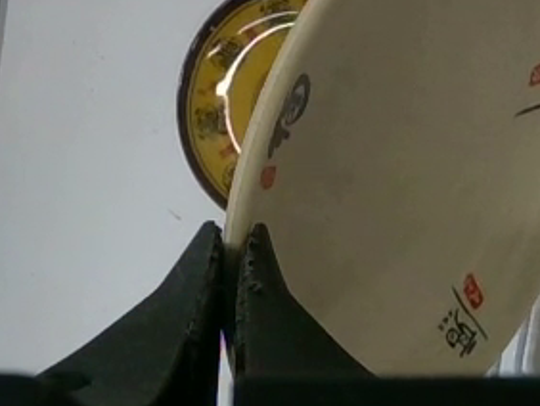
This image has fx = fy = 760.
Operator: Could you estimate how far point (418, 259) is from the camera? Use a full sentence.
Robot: In this image, the depth of point (418, 259) is roughly 8 inches.
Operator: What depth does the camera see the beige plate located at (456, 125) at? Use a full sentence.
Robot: The beige plate located at (456, 125) has a depth from the camera of 8 inches.
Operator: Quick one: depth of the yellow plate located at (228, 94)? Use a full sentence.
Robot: The estimated depth of the yellow plate located at (228, 94) from the camera is 18 inches.
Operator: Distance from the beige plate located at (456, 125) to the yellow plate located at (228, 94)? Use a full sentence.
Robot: Measured in 3D, the distance from the yellow plate located at (228, 94) to the beige plate located at (456, 125) is 11 inches.
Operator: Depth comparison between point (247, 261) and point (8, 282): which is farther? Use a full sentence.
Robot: Of the pair point (247, 261) and point (8, 282), the one farther out is point (8, 282).
